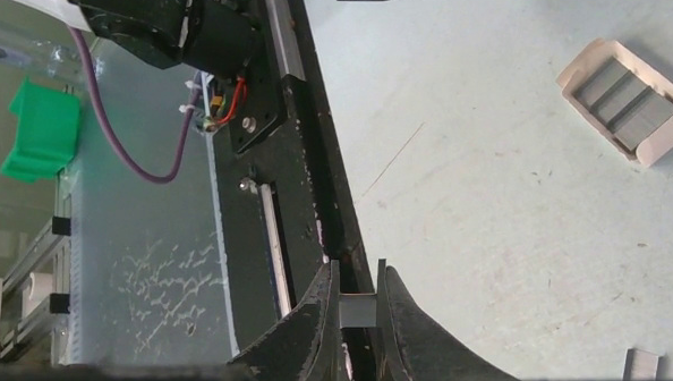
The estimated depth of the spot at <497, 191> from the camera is 274 millimetres.
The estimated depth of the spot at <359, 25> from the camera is 387 millimetres.
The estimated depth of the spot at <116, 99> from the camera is 733 millimetres.
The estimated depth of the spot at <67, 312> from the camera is 701 millimetres.
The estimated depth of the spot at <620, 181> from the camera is 228 millimetres.
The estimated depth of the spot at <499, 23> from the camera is 296 millimetres.
